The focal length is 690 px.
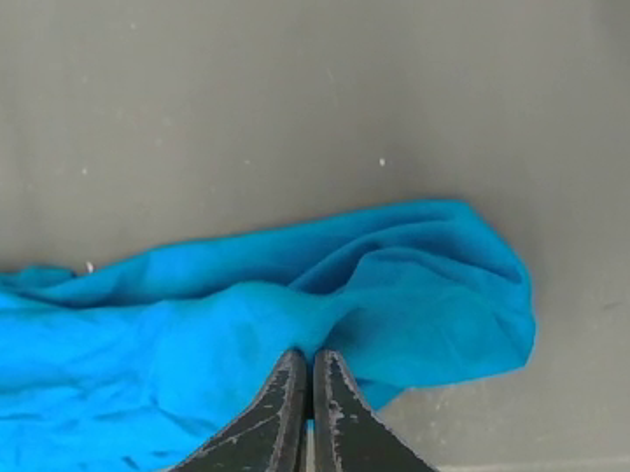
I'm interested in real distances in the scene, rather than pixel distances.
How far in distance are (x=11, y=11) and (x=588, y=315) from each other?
34.1 centimetres

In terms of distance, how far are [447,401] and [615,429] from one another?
0.072 m

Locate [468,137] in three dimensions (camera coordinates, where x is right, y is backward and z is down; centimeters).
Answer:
(6.8, -30.6, -4.4)

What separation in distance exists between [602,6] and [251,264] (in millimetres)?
191

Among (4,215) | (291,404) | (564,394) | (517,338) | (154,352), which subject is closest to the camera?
(291,404)

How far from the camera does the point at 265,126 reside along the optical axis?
1.107 feet

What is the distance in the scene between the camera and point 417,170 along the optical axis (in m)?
0.313

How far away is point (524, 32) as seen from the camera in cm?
29.9

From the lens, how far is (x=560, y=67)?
0.294 m

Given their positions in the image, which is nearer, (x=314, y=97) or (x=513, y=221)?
(x=513, y=221)

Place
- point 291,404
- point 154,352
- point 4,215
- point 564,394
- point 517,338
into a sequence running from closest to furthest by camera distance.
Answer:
point 291,404 < point 517,338 < point 564,394 < point 154,352 < point 4,215

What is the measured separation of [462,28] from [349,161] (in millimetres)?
78

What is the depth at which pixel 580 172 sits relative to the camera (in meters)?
0.291

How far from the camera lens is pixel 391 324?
0.804 feet

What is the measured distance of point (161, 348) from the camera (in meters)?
0.319

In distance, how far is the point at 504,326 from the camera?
26.5 cm

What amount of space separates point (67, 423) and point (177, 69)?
0.186 metres

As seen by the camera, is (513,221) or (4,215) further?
(4,215)

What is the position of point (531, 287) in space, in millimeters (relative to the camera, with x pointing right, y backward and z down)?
(94, -297, 23)

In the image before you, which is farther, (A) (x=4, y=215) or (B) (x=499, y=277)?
(A) (x=4, y=215)

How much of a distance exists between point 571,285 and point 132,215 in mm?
220

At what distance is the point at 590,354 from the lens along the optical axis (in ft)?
0.946

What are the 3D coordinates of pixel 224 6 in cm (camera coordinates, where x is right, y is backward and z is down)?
(-4.4, -34.5, -11.3)
